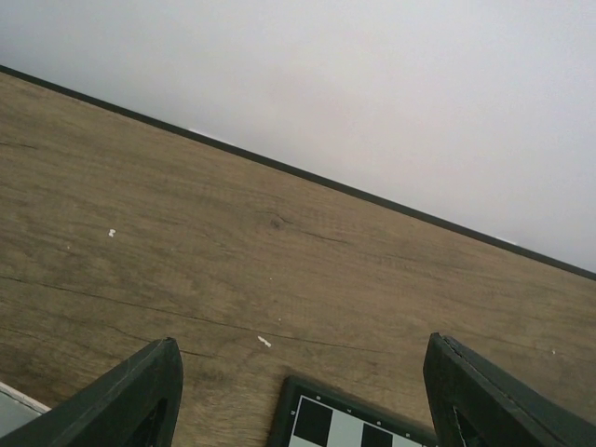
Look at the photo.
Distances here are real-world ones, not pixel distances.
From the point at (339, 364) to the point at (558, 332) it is 38 cm.
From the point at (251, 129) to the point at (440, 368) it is 45 cm.
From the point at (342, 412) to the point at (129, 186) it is 31 cm.
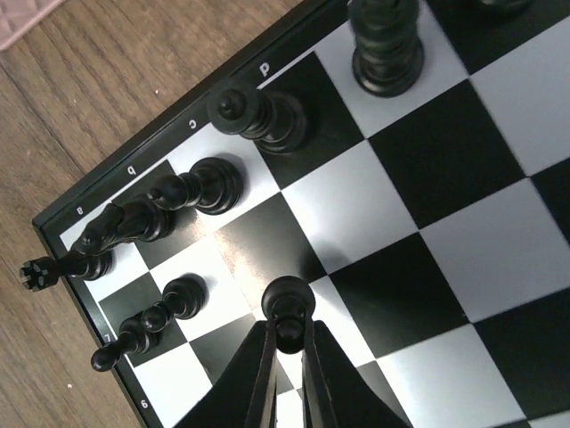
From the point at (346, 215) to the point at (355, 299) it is 3 cm.
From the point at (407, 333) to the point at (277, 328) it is 5 cm.
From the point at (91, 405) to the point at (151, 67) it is 17 cm.
